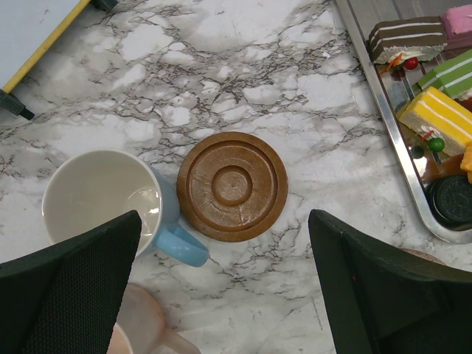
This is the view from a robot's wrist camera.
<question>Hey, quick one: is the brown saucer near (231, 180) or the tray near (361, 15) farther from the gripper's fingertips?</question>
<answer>the tray</answer>
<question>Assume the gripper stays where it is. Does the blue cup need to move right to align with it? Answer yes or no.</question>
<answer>yes</answer>
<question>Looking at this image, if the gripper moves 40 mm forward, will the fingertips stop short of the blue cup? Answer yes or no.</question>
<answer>yes</answer>
